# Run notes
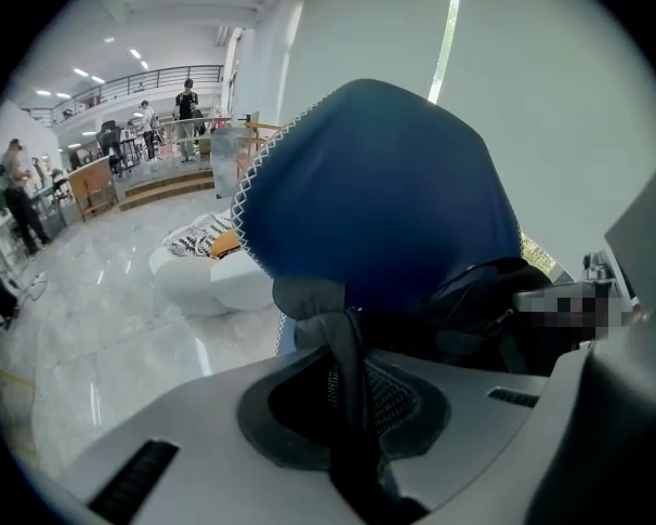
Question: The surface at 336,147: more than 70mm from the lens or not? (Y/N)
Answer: Y

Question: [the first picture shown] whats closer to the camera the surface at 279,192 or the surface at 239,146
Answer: The surface at 279,192

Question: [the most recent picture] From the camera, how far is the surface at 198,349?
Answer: 556mm

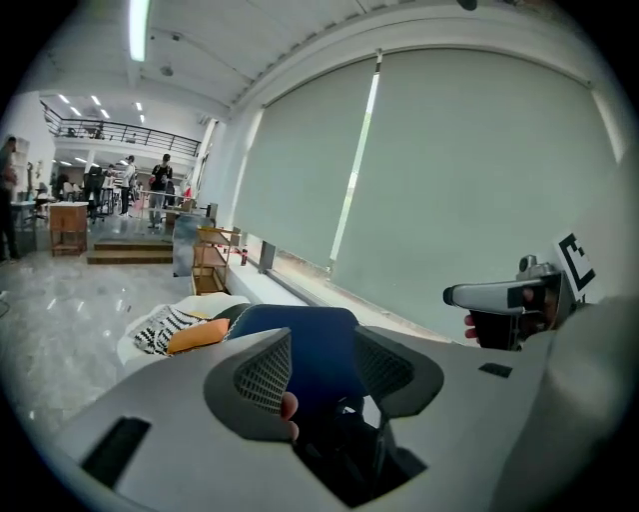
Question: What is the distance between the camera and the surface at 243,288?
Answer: 1206mm

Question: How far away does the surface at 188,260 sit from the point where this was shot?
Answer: 1577mm

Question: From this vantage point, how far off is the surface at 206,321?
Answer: 823mm

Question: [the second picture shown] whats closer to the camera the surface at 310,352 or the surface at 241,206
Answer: The surface at 310,352

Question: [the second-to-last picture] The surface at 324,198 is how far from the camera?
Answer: 173mm

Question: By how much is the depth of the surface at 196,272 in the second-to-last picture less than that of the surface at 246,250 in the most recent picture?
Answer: 1086mm

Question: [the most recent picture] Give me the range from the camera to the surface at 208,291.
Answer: 1408mm

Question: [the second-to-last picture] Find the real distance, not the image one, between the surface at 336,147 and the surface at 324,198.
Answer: 58mm

